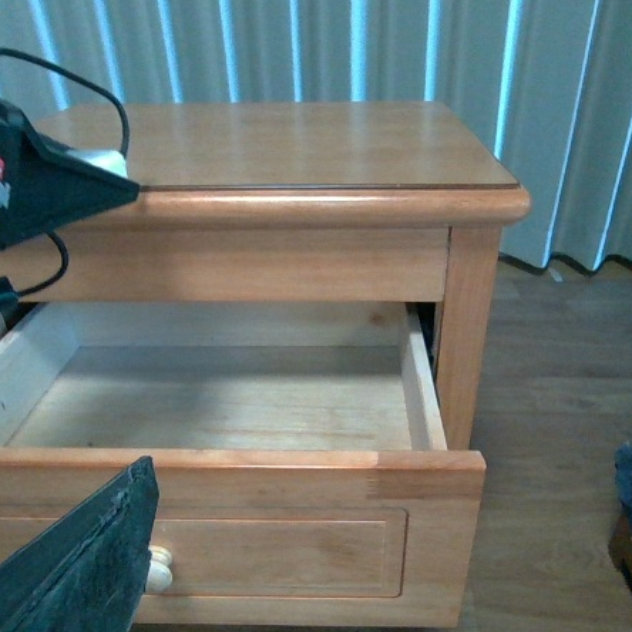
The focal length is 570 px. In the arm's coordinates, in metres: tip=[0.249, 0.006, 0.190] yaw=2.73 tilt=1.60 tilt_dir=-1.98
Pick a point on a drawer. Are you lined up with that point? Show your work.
Drawer: pixel (318, 504)
Spot straight below the gripper: below the image
Offset right in the image ≈ -0.021 m
Offset up in the image ≈ 0.153 m
Image right, in the arm's axes = (cos(yaw), sin(yaw)) = (cos(2.73), sin(2.73)) = (-0.916, 0.400)
Image up, in the arm's axes = (-sin(yaw), cos(yaw)) = (-0.400, -0.916)
Move = offset right * image right + offset up * image up = -0.021 * (-0.916, 0.400) + 0.153 * (-0.400, -0.916) = (-0.042, -0.149) m
Goal = tip + move = (0.249, 0.006) + (-0.042, -0.149) = (0.207, -0.143) m
Length of the move = sqrt((-0.042)^2 + (-0.149)^2) = 0.155 m
Lined up (within 0.02 m)? 0.155 >= 0.02, so no
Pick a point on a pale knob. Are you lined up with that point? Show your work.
Pale knob: pixel (158, 580)
Spot straight below the gripper: below the image
Offset right in the image ≈ -0.112 m
Offset up in the image ≈ 0.138 m
Image right, in the arm's axes = (cos(yaw), sin(yaw)) = (cos(2.73), sin(2.73)) = (-0.916, 0.400)
Image up, in the arm's axes = (-sin(yaw), cos(yaw)) = (-0.400, -0.916)
Move = offset right * image right + offset up * image up = -0.112 * (-0.916, 0.400) + 0.138 * (-0.400, -0.916) = (0.047, -0.171) m
Goal = tip + move = (0.249, 0.006) + (0.047, -0.171) = (0.296, -0.165) m
Length of the move = sqrt(0.047^2 + (-0.171)^2) = 0.177 m
Lined up (within 0.02 m)? 0.177 >= 0.02, so no
